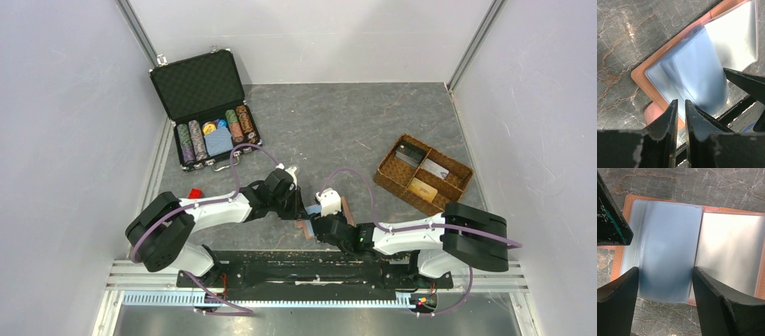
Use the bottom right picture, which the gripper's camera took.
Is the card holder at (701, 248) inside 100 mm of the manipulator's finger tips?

Yep

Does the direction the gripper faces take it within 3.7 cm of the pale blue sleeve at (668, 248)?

Yep

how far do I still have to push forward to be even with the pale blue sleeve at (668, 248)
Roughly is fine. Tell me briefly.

The approach-axis offset between the TCP and the pale blue sleeve at (668, 248) is 0.01 m.

